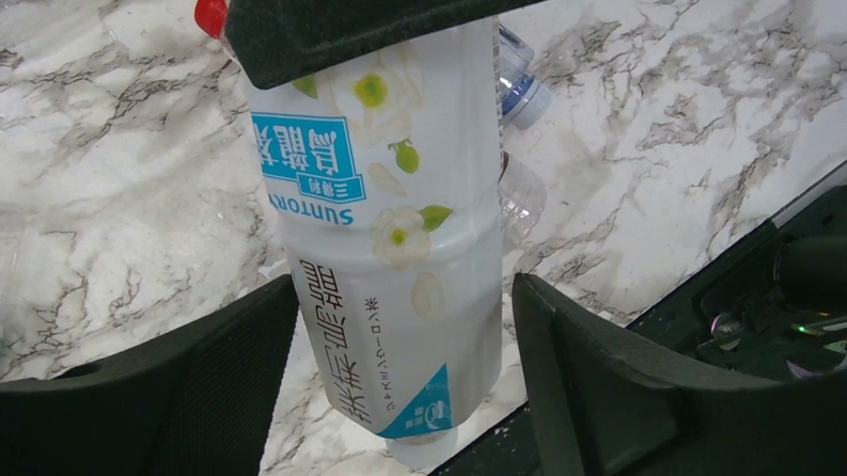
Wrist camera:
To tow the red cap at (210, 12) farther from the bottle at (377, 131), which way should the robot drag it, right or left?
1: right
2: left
2
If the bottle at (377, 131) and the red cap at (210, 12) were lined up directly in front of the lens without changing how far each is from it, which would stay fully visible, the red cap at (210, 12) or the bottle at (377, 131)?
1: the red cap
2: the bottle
2
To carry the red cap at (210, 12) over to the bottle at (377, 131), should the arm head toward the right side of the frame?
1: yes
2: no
1
